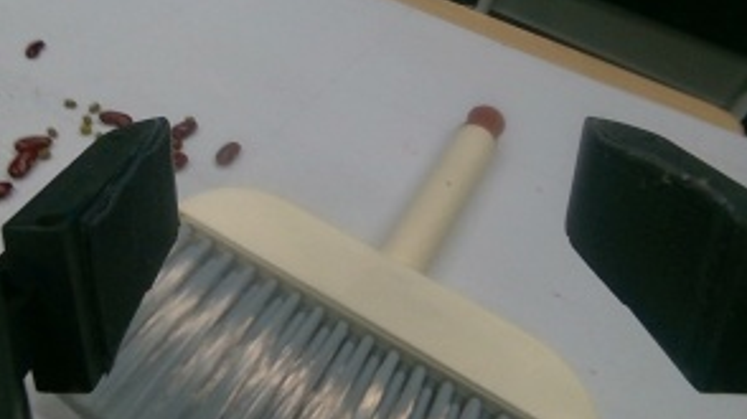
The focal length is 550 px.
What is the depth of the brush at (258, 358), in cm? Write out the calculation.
Physical size ≈ 13.8 cm
Edges: (81, 414), (462, 295)
Size in pixels = √((462 − 81)² + (414 − 295)²) = 399 px
Depth = focal length × physical size ÷ size in pixels = 550 × 13.8 ÷ 399 = 19.0 cm
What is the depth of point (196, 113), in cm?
28.9
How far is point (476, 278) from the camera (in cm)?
24.1
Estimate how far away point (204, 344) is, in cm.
18.4
